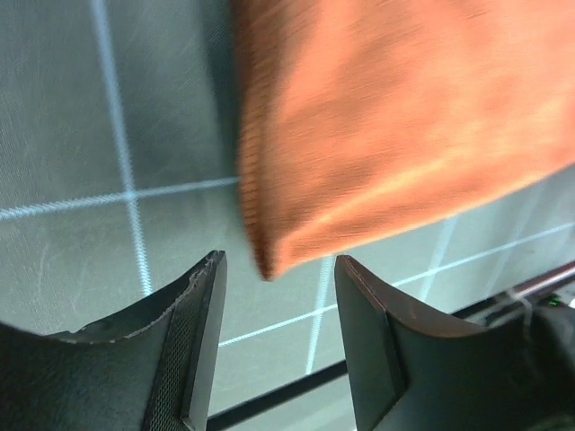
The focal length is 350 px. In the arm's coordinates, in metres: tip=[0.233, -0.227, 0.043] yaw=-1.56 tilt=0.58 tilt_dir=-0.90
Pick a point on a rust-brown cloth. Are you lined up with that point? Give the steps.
Rust-brown cloth: pixel (396, 114)
Spot straight below the gripper: (260, 236)
Gap right in the picture ≈ 0.075 m
Gap up in the picture ≈ 0.047 m
Picture right, in the arm's axes = (cos(yaw), sin(yaw)) = (cos(-1.56), sin(-1.56)) = (0.011, -1.000)
Picture up, in the arm's axes = (-sin(yaw), cos(yaw)) = (1.000, 0.011)
Move = gap right · picture right + gap up · picture up = 0.075 · (0.011, -1.000) + 0.047 · (1.000, 0.011) = (0.048, -0.074) m
Goal = tip + move = (0.233, -0.227) + (0.048, -0.074) = (0.281, -0.301) m
Distance to move = √(0.048² + (-0.074)²) = 0.088 m
Lined up (within 0.02 m)? 0.088 ≥ 0.02, so no
